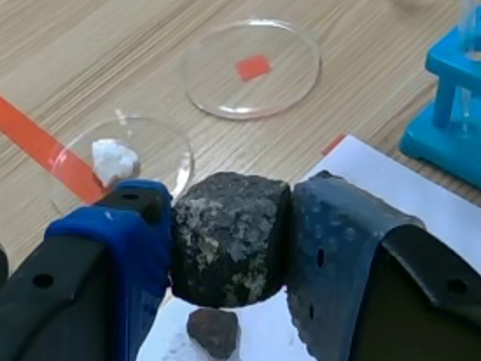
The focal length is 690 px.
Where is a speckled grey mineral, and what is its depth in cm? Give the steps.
Location: (233, 216)
Endpoints: (228, 308), (232, 174)
Size in the image = √((232 - 228)² + (308 - 174)²) = 134 px
Actual size ≈ 2.8 cm
Distance = focal length · actual size / size in the image = 690 · 2.8 / 134 = 14.4 cm
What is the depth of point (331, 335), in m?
0.126
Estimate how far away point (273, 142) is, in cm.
42.2
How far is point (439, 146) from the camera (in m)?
0.378
